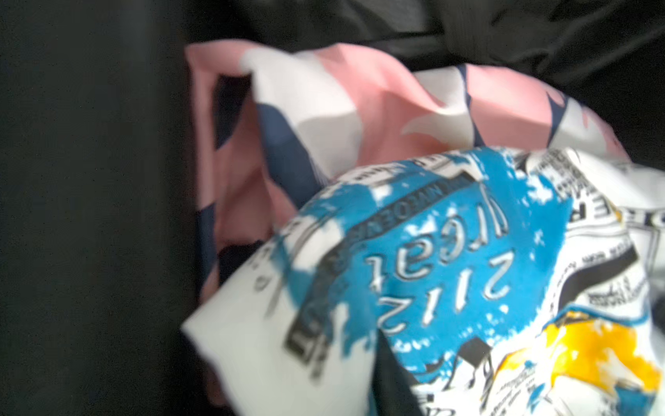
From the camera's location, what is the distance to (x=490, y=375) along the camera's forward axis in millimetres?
118

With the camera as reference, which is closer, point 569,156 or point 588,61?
point 569,156

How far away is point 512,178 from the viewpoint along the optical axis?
11.2 centimetres

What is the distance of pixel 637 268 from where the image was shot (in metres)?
0.129

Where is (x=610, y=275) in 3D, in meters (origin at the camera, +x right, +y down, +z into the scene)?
(0.142, 0.032, 0.131)

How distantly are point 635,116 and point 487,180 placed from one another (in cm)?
19.4

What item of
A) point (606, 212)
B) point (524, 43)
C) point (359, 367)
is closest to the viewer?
point (359, 367)

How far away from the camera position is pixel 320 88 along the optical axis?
0.354 feet

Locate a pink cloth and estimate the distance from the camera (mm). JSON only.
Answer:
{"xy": [362, 106], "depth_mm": 120}

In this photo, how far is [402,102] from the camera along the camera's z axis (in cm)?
13.1

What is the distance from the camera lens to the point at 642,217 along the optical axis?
0.131m

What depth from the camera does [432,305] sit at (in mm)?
95

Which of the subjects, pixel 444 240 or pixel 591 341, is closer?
pixel 444 240

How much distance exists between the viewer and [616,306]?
0.134 metres

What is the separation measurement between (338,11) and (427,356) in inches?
5.91

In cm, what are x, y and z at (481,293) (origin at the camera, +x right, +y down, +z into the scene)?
(5.9, 3.1, 10.2)
